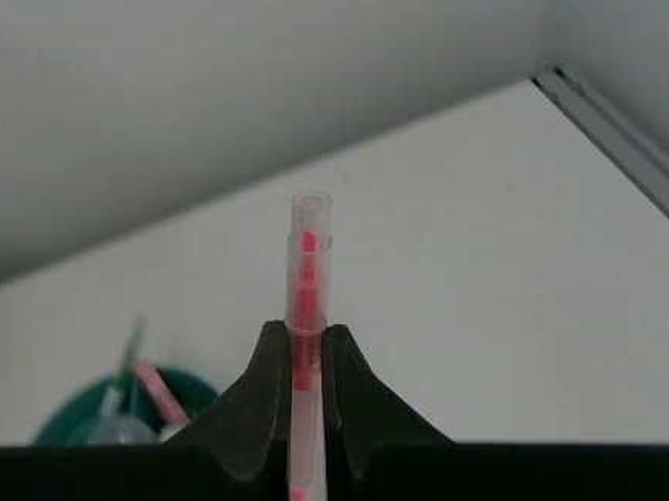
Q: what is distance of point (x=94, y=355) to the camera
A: 515 mm
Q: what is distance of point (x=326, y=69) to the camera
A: 649 mm
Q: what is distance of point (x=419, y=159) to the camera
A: 595 mm
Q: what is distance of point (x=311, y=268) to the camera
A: 128 mm
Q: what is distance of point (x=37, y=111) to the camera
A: 572 mm
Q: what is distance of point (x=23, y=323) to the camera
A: 549 mm
